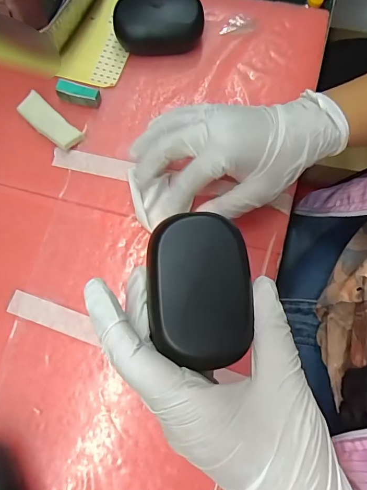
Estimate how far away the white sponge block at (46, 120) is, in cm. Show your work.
Endpoints: (23, 99), (75, 146)
Physical span ≈ 6.6 cm
Apparent span = √((75 − 23)² + (146 − 99)²) = 70 px
Focal length ≈ 360 px
Depth = focal length × physical span ÷ apparent span = 360 × 6.6 ÷ 70 = 33.9 cm
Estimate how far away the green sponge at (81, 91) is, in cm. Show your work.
Endpoints: (55, 88), (101, 101)
Physical span ≈ 4.5 cm
Apparent span = √((101 − 55)² + (101 − 88)²) = 48 px
Depth = focal length × physical span ÷ apparent span = 360 × 4.5 ÷ 48 = 33.8 cm
